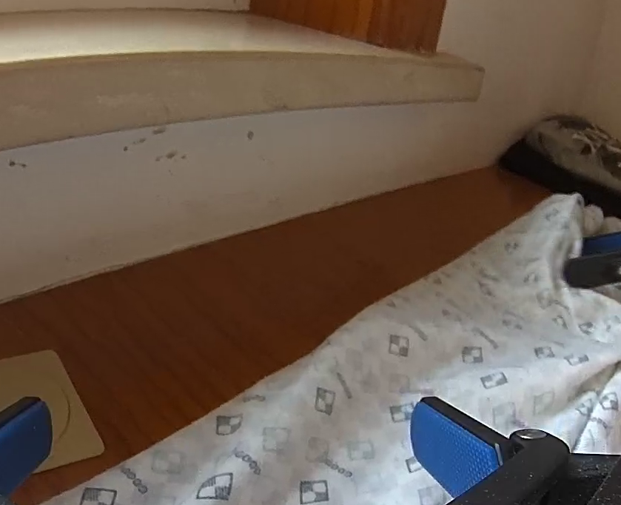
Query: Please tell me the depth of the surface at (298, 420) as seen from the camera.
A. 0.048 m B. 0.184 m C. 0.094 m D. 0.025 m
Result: B.
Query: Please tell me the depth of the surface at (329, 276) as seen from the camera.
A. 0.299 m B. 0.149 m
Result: A.
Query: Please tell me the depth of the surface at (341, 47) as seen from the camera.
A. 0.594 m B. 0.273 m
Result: B.
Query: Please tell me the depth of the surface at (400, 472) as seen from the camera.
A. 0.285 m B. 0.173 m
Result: B.
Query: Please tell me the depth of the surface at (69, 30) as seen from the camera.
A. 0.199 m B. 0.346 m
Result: A.
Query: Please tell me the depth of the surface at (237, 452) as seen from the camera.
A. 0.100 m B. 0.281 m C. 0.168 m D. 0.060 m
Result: C.
